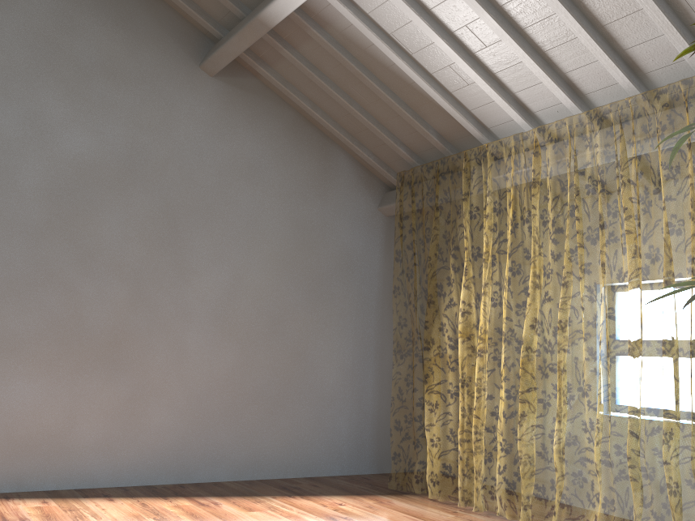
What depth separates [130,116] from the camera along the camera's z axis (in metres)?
5.46

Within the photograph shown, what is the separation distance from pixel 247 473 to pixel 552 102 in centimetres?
360

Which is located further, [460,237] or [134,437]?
[460,237]

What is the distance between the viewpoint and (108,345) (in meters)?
5.22

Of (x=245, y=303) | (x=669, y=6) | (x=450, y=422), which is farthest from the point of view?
(x=450, y=422)

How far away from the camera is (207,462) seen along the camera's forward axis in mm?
5530

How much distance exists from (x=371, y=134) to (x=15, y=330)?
122 inches

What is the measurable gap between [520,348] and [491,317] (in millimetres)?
986

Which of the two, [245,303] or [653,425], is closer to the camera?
[245,303]

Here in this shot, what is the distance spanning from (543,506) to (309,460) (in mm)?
8398

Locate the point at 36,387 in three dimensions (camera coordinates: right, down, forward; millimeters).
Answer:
(-2124, 867, 4938)

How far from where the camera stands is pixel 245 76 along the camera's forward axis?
19.7 ft

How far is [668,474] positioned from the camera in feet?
52.6

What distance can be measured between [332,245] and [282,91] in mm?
1378

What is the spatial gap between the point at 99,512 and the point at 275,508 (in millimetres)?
1083

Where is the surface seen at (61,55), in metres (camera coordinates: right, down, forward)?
(-2.07, -1.48, 5.22)

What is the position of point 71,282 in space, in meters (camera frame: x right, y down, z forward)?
(-1.95, 0.15, 5.12)

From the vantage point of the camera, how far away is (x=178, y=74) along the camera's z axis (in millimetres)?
5687

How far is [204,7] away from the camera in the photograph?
5.52 metres

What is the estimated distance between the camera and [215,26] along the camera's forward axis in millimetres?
5590

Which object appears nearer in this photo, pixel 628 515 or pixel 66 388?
pixel 66 388

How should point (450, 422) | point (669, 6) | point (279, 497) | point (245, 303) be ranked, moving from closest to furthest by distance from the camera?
point (669, 6) < point (279, 497) < point (245, 303) < point (450, 422)

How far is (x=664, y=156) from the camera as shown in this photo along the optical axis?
11633 millimetres
